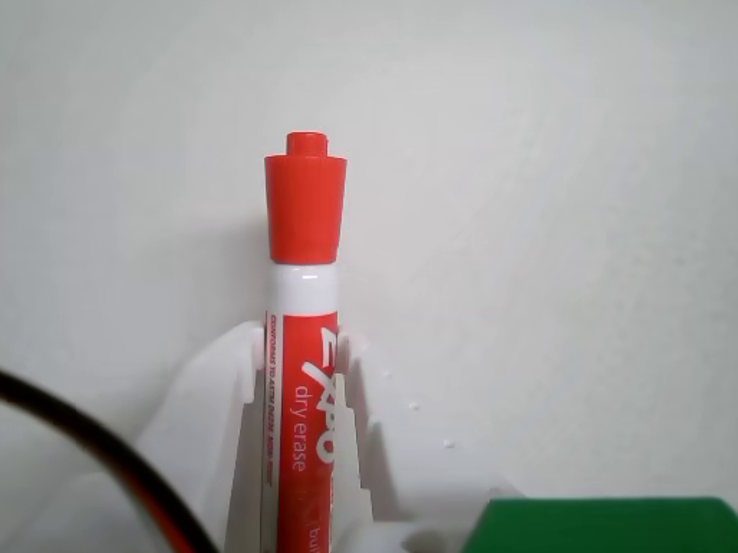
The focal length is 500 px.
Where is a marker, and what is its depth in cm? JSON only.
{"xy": [303, 177], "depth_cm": 12.3}
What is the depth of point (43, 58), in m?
0.17
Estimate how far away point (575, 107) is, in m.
0.17
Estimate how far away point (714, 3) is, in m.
0.17
